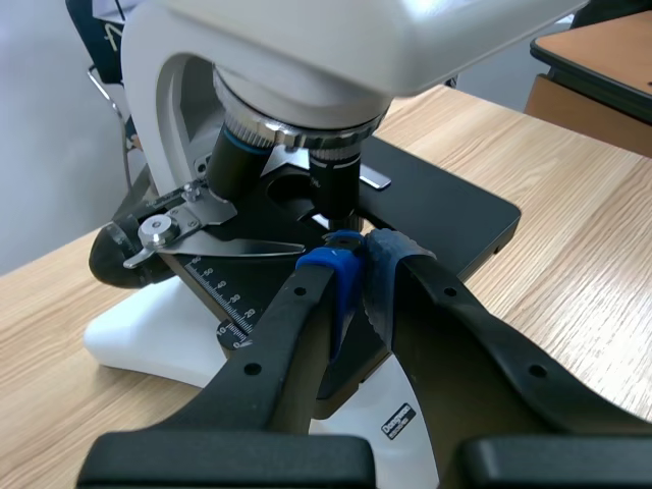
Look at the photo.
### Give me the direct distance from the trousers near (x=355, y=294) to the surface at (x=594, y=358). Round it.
No trousers visible.

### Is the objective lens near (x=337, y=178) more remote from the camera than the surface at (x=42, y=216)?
No.

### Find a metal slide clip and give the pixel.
(x=209, y=245)

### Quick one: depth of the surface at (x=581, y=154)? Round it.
Approximately 55 cm.

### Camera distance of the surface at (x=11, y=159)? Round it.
Approximately 106 cm.

